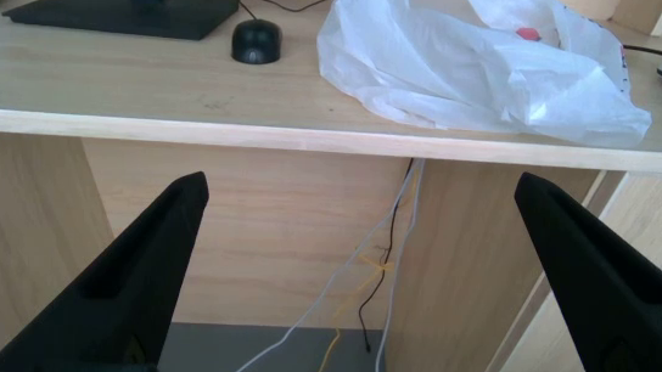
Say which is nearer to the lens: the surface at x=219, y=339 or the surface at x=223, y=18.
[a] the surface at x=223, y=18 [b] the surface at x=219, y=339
a
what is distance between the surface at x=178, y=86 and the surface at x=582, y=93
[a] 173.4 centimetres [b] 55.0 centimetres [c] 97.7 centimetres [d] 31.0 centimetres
d
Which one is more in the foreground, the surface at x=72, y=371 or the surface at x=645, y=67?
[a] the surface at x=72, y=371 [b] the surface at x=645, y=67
a
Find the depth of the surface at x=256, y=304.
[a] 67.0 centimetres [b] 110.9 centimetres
b
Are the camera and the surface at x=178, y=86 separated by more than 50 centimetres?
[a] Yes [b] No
b
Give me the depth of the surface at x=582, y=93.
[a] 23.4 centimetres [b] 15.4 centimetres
a
